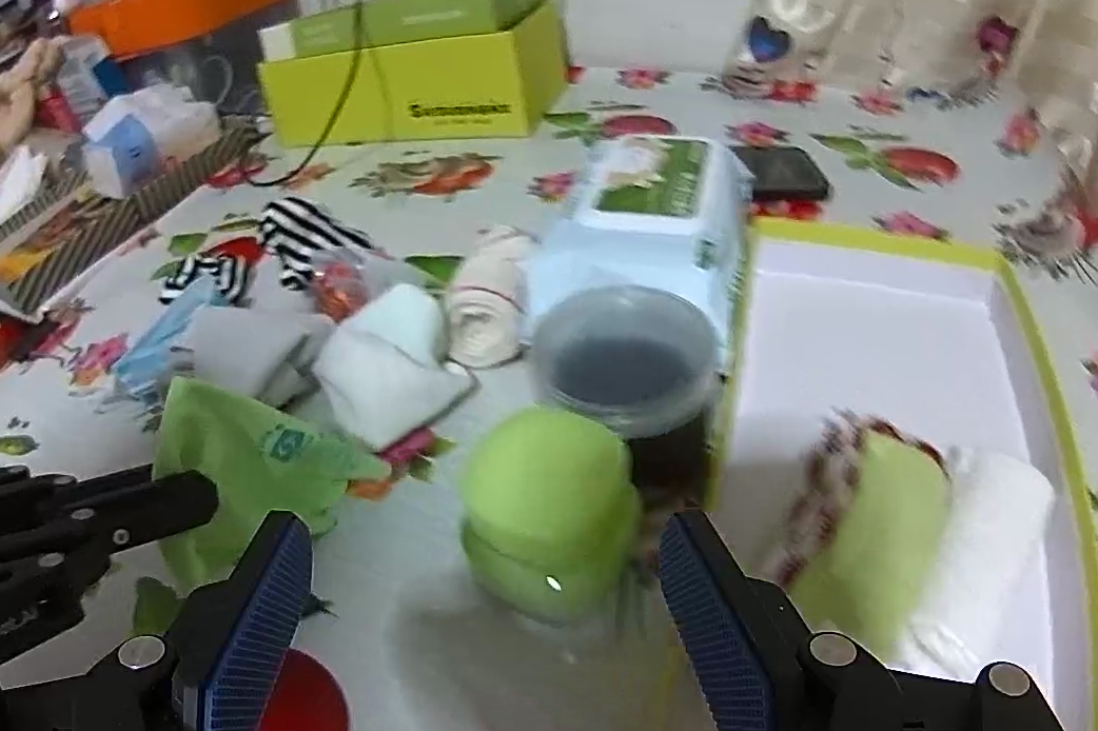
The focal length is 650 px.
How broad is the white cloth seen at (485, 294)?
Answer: 1.4 inches.
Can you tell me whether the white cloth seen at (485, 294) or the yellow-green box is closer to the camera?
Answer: The white cloth.
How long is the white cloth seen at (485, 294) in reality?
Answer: 2.8 inches.
